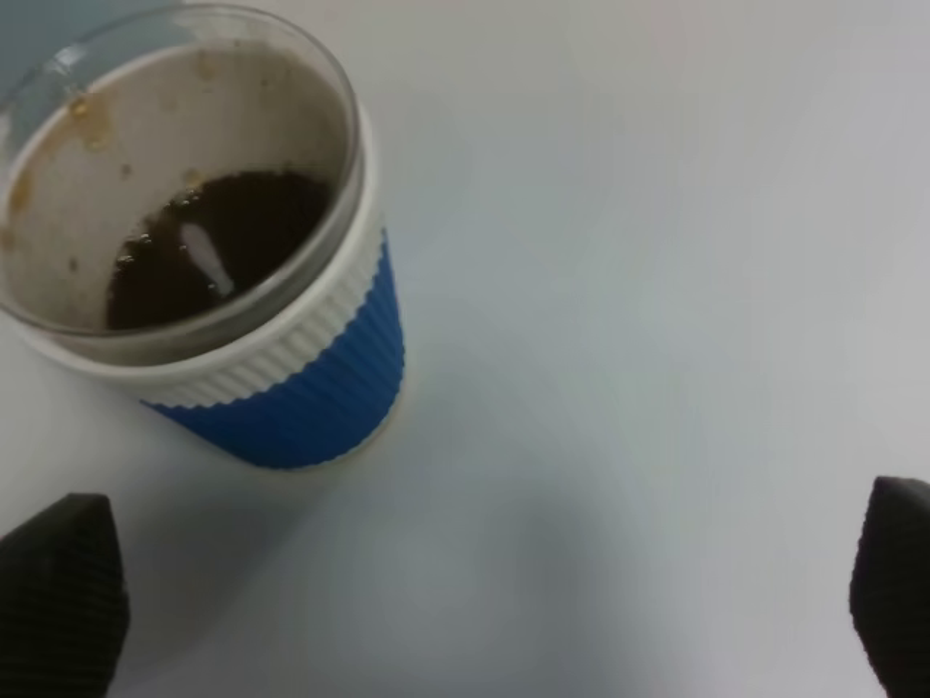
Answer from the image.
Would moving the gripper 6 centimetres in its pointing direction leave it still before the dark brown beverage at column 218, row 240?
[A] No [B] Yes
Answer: [B]
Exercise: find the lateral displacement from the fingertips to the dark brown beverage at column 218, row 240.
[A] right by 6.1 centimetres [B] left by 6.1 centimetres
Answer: [B]
